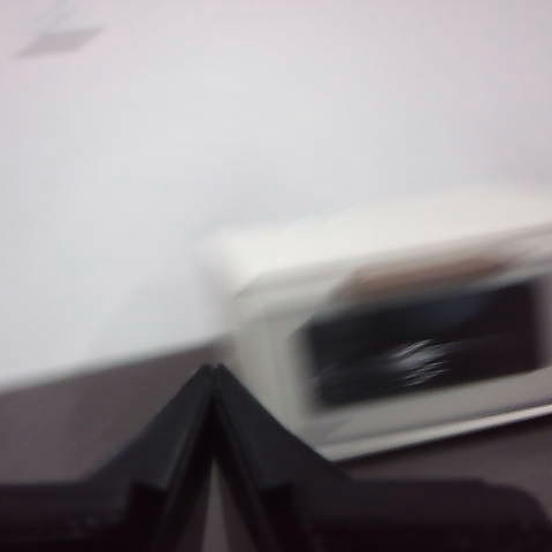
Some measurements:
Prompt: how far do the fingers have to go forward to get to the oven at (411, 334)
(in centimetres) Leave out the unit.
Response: 29.0

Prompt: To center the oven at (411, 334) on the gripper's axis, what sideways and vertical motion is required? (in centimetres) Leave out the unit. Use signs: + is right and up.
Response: 16.6, -12.8

